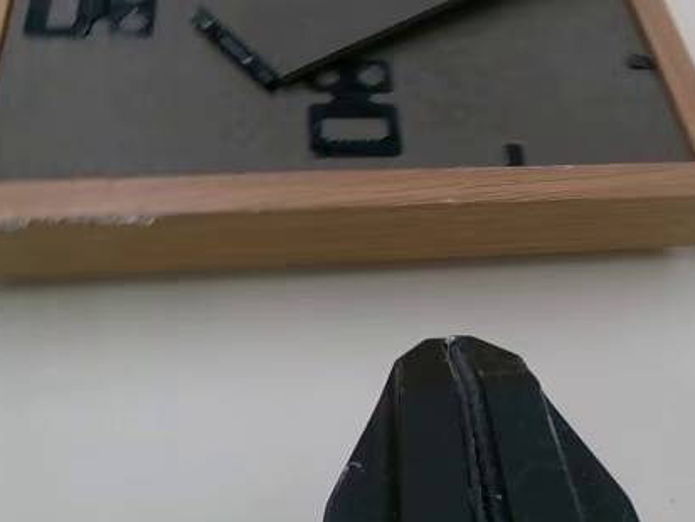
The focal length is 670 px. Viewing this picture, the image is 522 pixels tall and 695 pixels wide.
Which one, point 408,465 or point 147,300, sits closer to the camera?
point 408,465

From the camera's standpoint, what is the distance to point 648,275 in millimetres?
153

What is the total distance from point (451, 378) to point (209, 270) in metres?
0.085

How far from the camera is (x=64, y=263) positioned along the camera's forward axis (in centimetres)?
13.9

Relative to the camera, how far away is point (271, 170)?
0.140m

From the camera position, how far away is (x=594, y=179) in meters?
0.142

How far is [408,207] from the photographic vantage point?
0.136 m

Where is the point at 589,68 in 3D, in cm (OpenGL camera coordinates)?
(6.0, 4.8, -16.4)

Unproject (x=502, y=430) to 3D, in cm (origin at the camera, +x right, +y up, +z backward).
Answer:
(1.6, -1.7, -6.7)

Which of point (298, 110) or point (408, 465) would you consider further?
point (298, 110)

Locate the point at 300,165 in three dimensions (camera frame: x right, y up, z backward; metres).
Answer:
(-0.010, 0.020, -0.141)

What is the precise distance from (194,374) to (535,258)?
8.1cm

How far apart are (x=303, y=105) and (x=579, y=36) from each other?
0.076 metres

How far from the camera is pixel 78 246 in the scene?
0.136 meters

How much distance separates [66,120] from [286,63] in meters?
0.049

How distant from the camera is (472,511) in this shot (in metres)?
0.060

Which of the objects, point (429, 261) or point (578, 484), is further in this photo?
point (429, 261)

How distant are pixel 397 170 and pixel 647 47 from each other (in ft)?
0.265

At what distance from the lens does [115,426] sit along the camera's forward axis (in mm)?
129

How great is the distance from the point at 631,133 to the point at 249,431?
0.355 feet

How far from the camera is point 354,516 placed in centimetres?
6.3
